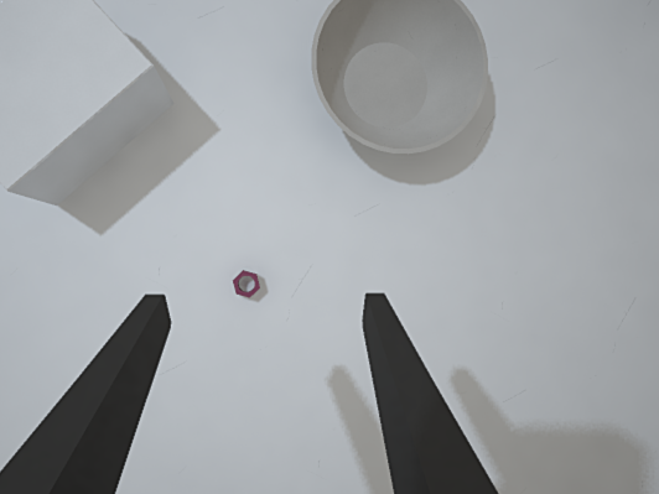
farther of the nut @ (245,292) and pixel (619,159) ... Pixel (619,159).
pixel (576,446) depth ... 0.290 metres.
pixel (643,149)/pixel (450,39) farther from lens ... Pixel (643,149).
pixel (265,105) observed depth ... 0.261 metres.
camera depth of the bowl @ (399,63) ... 0.275 metres.
